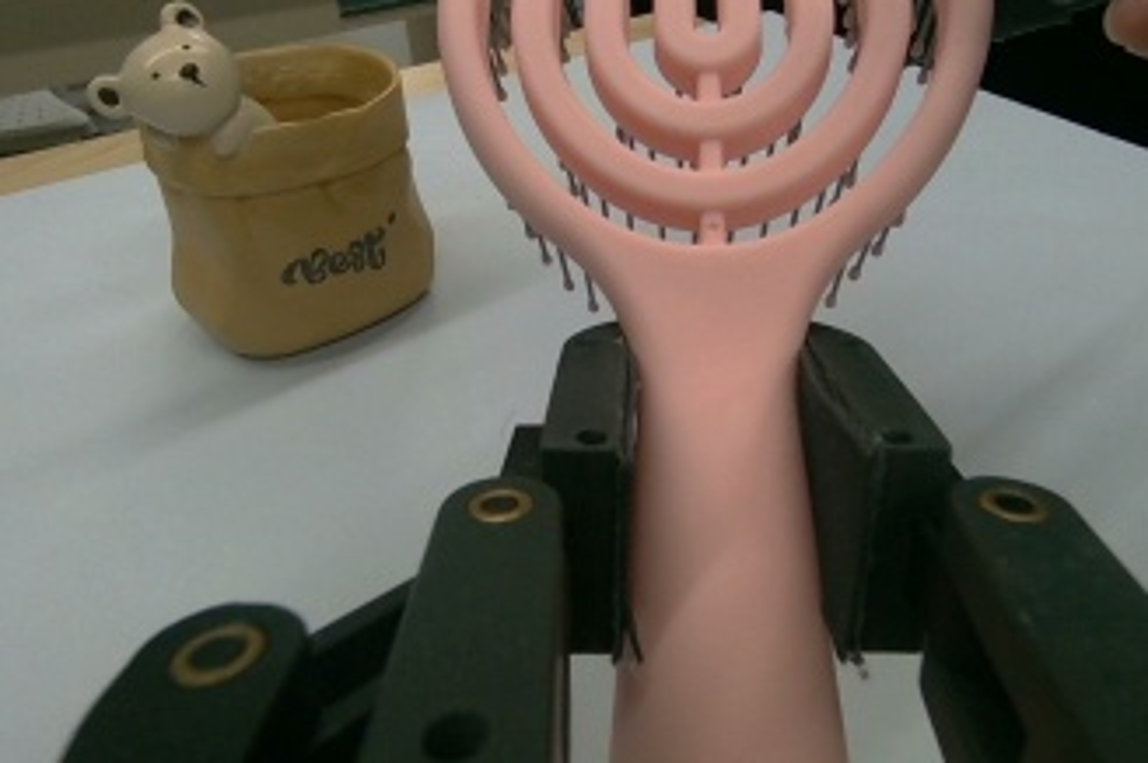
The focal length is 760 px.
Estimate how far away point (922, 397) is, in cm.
24.3
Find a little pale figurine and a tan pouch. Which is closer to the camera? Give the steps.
Little pale figurine: pixel (173, 89), depth ≈ 18.7 cm
Tan pouch: pixel (302, 236), depth ≈ 22.6 cm
Depths: 18.7 < 22.6
Closer: little pale figurine
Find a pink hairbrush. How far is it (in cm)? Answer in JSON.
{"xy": [705, 169], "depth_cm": 8.7}
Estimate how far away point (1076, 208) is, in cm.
33.9
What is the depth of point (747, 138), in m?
0.087
